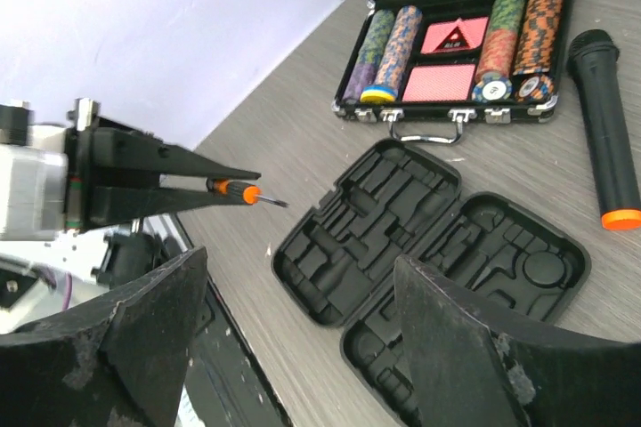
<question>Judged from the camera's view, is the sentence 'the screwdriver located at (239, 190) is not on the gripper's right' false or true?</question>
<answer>true</answer>
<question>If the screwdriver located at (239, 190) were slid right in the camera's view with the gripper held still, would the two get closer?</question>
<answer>yes</answer>
